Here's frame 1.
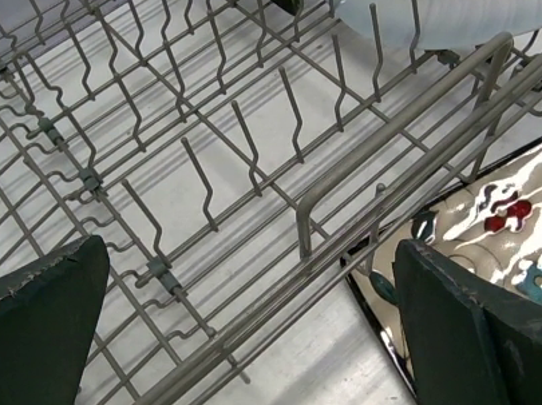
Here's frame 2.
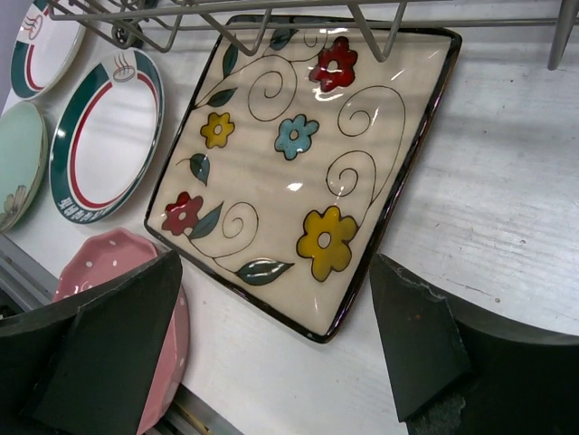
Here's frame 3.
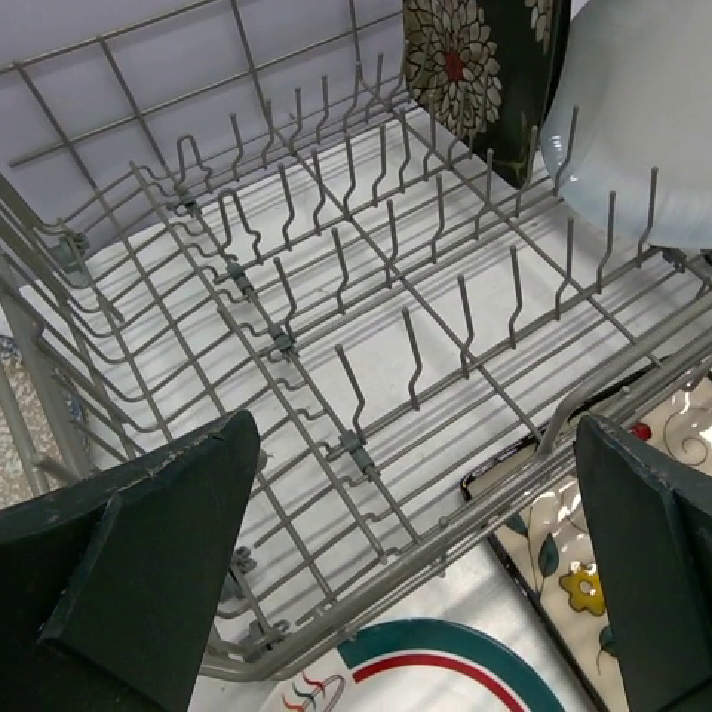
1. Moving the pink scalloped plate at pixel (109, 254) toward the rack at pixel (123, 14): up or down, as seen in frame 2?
up
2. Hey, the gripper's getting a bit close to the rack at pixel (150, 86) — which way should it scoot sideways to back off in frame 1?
right
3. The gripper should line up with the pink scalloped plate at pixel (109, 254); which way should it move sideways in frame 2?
left
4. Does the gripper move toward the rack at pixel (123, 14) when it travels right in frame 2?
No.
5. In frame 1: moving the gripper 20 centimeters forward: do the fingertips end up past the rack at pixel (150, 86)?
No.
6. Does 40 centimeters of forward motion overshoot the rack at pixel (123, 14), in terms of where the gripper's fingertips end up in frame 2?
Yes.
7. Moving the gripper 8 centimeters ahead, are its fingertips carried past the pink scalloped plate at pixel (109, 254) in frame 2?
No.
